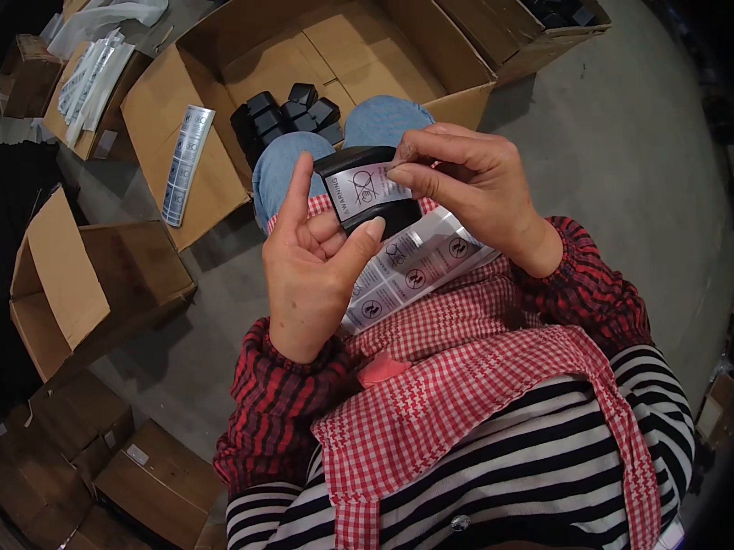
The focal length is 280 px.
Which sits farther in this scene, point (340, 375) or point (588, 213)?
point (588, 213)

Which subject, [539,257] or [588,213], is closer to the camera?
[539,257]

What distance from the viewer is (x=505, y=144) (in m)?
0.152

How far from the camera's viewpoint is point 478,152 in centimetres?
15.7

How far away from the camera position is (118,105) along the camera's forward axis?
43.2 cm

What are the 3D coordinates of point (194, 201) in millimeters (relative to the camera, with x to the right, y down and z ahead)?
(-370, -166, 517)

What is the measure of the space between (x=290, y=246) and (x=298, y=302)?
1.47 inches

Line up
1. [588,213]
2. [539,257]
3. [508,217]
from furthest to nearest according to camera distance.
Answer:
[588,213] > [539,257] > [508,217]

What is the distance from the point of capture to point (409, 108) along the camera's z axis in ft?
1.067

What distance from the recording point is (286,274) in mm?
178

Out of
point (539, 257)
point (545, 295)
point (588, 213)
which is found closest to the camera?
point (539, 257)

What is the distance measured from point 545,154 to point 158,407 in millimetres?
1850

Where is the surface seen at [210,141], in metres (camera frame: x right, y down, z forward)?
(-0.317, -0.285, 0.474)

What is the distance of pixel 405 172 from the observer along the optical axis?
18.6cm

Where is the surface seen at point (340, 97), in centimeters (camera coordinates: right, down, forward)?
(-5.8, -48.2, 65.2)

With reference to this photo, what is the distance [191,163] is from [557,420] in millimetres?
693

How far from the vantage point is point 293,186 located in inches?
7.57

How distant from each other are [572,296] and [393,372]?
179 millimetres

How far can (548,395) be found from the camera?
171 mm

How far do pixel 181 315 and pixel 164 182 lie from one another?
52.5 cm

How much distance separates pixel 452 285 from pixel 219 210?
46.9cm

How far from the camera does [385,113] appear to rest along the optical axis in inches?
12.42
